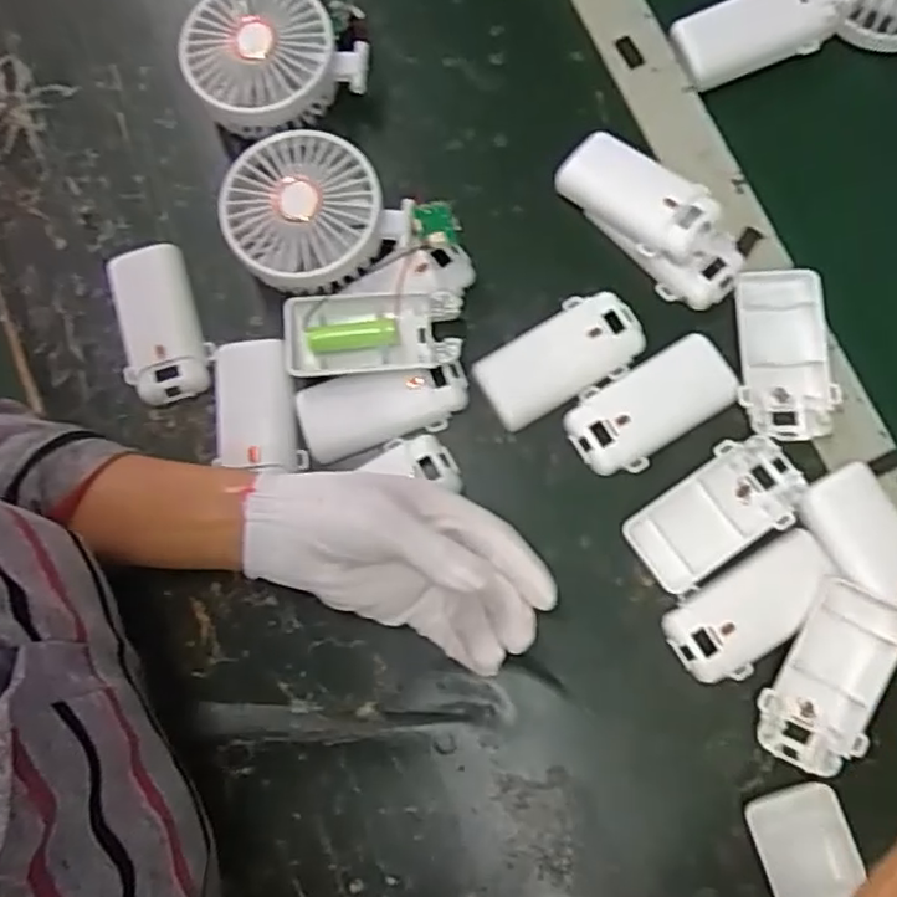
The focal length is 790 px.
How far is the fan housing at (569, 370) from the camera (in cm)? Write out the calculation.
Endpoints: (488, 401), (631, 310)
Actual size ≈ 9.6 cm
Size in the image = √((631 - 488)² + (401 - 310)²) = 169 px
Depth = focal length · actual size / size in the image = 790 · 9.6 / 169 = 44.9 cm
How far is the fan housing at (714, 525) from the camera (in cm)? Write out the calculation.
Endpoints: (647, 569), (789, 459)
Actual size ≈ 9.5 cm
Size in the image = √((789 - 647)² + (569 - 459)²) = 180 px
Depth = focal length · actual size / size in the image = 790 · 9.5 / 180 = 41.7 cm
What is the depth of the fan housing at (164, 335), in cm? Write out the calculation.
Endpoints: (133, 250), (176, 402)
Actual size ≈ 9.2 cm
Size in the image = √((176 - 133)² + (402 - 250)²) = 158 px
Depth = focal length · actual size / size in the image = 790 · 9.2 / 158 = 46.0 cm
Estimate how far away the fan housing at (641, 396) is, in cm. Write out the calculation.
Endpoints: (580, 456), (727, 362)
Actual size ≈ 9.6 cm
Size in the image = √((727 - 580)² + (456 - 362)²) = 174 px
Depth = focal length · actual size / size in the image = 790 · 9.6 / 174 = 43.6 cm
